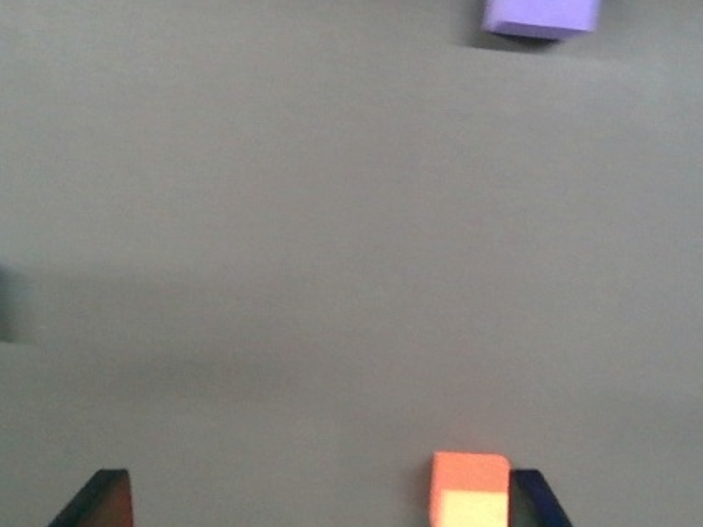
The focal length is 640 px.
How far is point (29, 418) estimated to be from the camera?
1.885 feet

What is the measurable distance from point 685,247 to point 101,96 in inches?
19.27

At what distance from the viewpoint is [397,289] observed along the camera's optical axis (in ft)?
1.77

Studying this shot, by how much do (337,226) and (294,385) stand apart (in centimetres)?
14.6

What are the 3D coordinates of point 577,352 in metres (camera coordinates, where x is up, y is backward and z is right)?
(-0.076, -0.547, 0.193)

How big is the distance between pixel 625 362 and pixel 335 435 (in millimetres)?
259

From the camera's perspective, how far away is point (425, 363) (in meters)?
0.55

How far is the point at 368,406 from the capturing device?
1.848ft

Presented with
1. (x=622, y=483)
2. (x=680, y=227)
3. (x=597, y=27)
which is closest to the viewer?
(x=597, y=27)

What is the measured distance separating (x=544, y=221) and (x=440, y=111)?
0.404 ft

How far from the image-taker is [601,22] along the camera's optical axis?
0.49 metres

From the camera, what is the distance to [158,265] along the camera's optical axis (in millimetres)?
540

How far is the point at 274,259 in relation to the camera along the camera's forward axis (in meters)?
0.54

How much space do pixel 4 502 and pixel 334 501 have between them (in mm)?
310

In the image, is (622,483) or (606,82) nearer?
(606,82)

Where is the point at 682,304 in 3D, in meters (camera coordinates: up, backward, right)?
(-0.034, -0.536, 0.277)

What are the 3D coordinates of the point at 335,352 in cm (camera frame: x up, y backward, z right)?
(-7.6, -55.3, -1.3)

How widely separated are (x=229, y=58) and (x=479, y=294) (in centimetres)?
27.8

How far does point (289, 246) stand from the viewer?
21.00 inches

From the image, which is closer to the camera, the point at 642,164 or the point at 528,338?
the point at 642,164

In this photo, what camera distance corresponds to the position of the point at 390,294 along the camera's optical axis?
540 millimetres

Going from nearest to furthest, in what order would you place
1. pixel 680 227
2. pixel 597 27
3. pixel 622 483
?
pixel 597 27, pixel 680 227, pixel 622 483

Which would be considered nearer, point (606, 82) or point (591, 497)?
point (606, 82)
